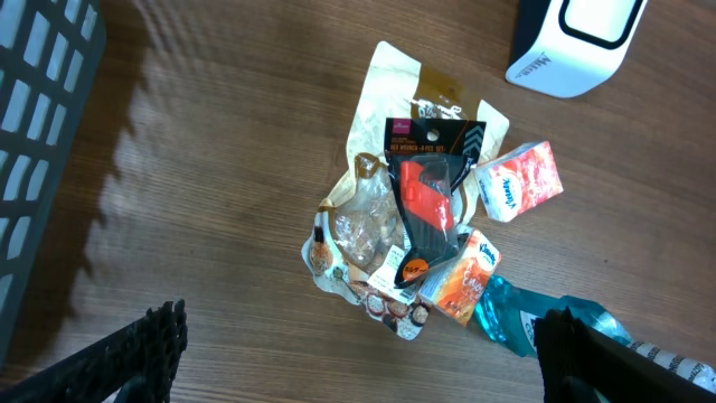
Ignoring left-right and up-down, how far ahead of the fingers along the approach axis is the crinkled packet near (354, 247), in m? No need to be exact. 0.17 m from the fingertips.
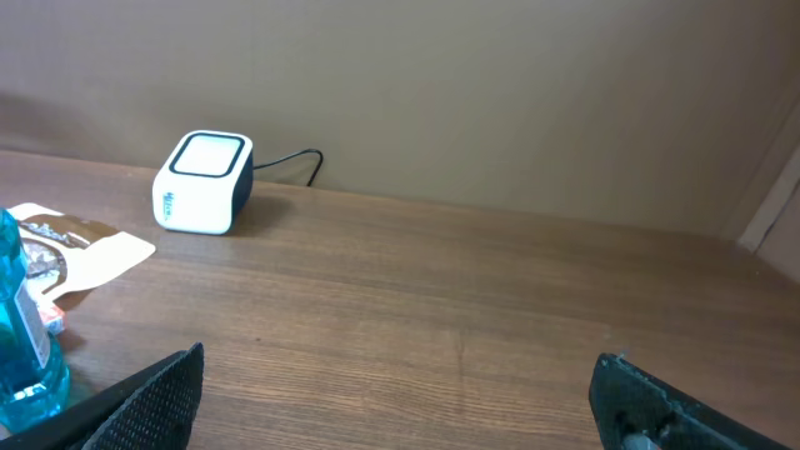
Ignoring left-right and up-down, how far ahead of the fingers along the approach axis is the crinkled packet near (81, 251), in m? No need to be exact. 0.27 m from the fingertips.
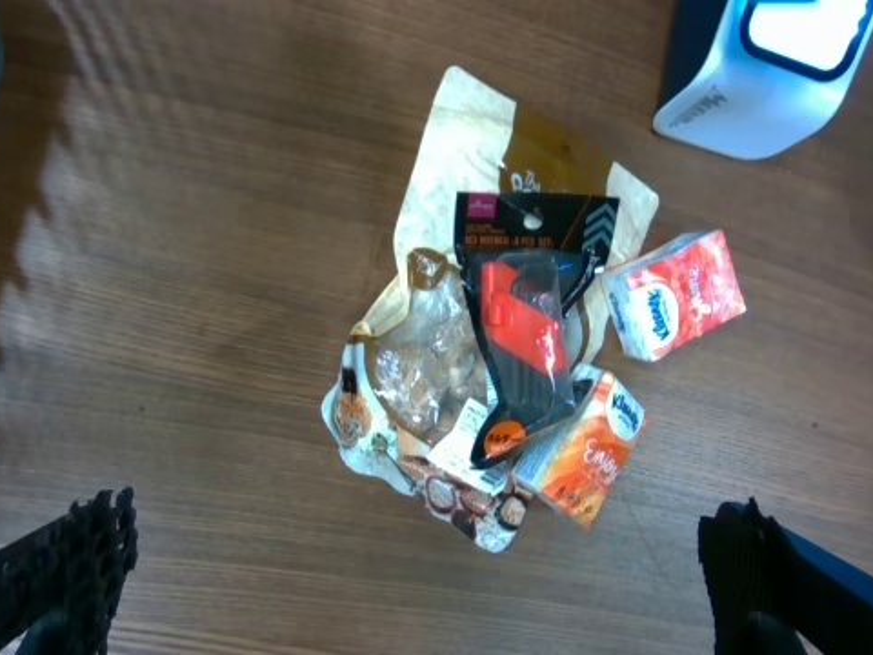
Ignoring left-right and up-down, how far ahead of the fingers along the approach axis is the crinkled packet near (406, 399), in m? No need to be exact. 0.18 m from the fingertips.
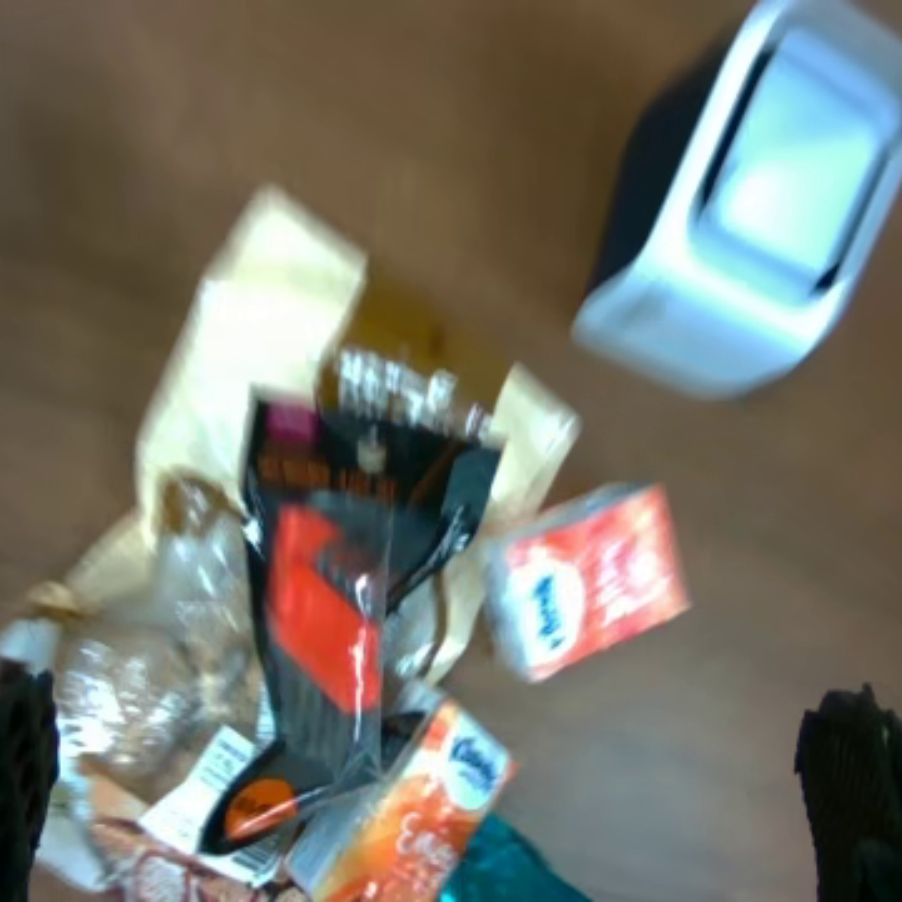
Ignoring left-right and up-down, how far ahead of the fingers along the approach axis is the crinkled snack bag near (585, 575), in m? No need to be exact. 0.18 m from the fingertips.
